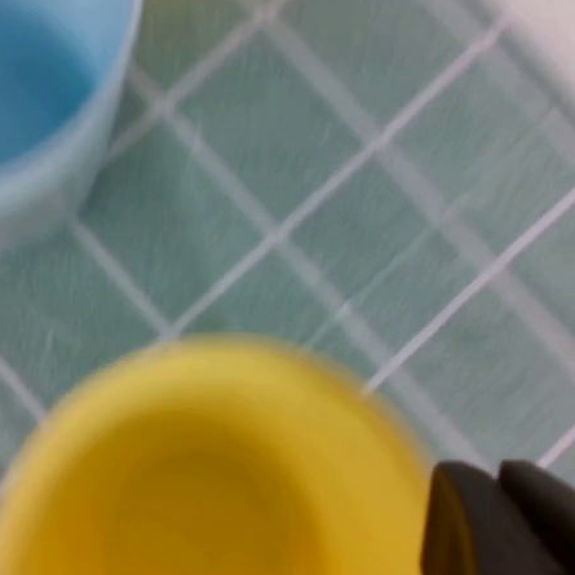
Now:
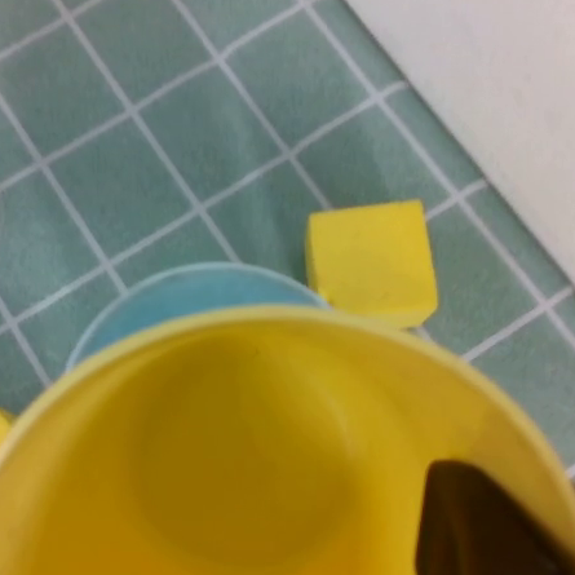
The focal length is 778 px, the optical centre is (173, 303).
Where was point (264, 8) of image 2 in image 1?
out of view
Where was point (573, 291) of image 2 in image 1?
out of view
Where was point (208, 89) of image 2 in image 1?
out of view
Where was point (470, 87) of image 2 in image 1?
out of view
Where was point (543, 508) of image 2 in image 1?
on the gripper
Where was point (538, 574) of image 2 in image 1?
on the gripper
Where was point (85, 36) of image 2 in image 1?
out of view
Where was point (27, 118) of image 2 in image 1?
out of view
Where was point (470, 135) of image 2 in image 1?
out of view
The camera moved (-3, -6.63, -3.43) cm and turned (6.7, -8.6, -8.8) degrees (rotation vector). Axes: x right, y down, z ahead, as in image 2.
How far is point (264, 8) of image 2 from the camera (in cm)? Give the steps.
Match in image 1: out of view, so can't triangulate
Estimated depth: about 32.9 cm
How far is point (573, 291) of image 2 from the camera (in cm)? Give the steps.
Match in image 1: out of view, so can't triangulate
Estimated depth: about 29.9 cm
